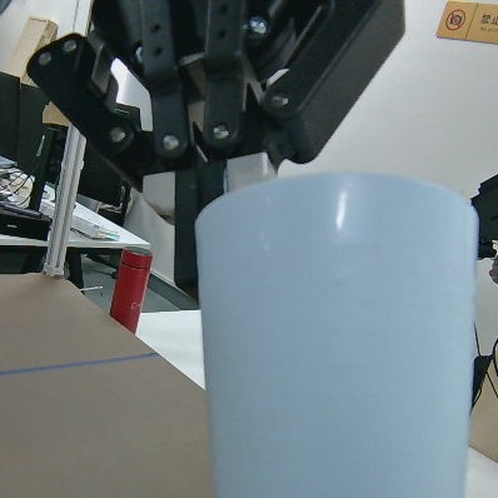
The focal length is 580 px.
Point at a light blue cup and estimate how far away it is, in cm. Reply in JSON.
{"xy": [338, 287], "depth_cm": 12.4}
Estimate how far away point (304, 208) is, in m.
0.13
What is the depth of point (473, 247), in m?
0.14
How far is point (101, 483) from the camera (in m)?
0.67
